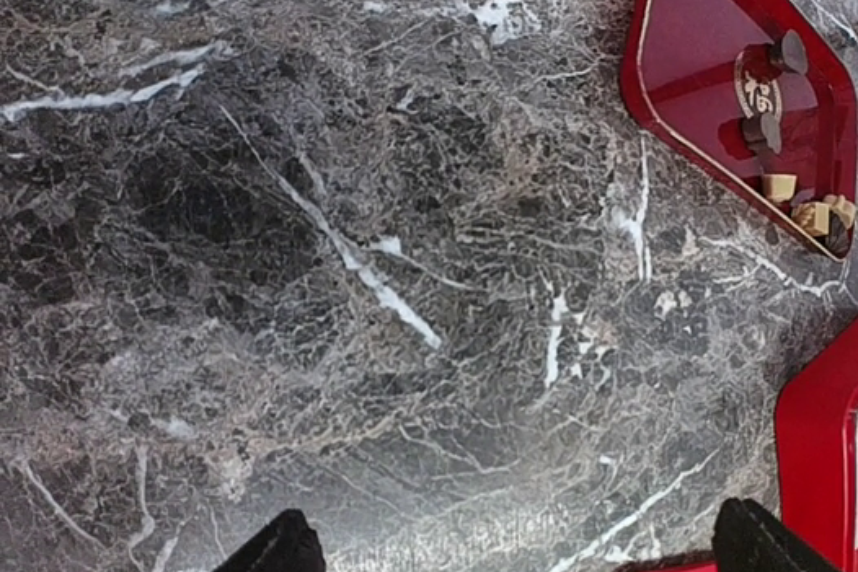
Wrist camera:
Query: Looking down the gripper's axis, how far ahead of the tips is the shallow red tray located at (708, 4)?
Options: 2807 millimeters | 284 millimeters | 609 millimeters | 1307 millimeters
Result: 284 millimeters
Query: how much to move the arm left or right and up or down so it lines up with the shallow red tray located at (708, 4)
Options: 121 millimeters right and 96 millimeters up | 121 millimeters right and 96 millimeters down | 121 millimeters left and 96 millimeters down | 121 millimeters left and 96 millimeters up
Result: 121 millimeters right and 96 millimeters up
